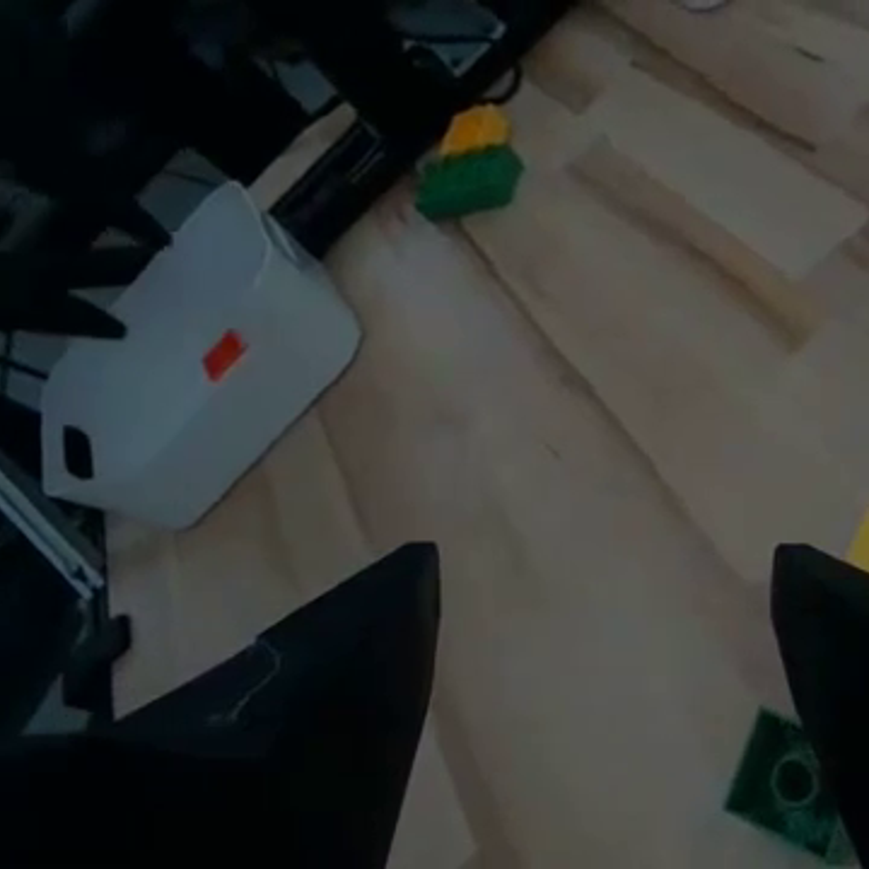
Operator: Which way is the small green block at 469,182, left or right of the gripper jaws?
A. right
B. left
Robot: B
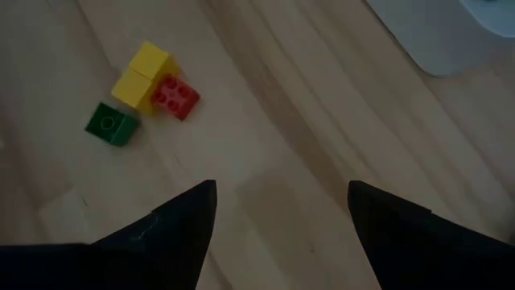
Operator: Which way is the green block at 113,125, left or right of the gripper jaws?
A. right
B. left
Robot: B
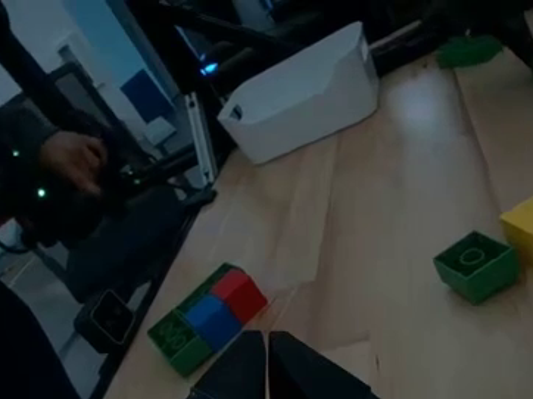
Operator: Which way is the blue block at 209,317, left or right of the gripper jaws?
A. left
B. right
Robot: A
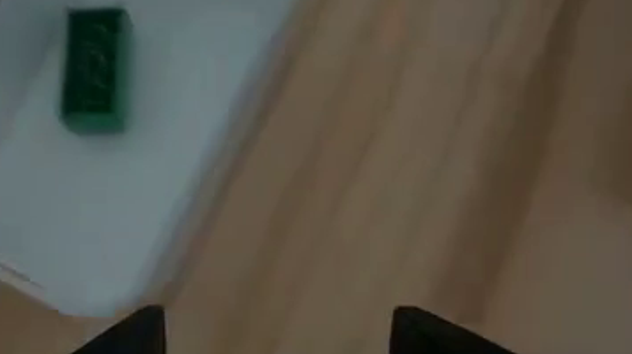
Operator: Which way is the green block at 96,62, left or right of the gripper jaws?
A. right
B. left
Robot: B
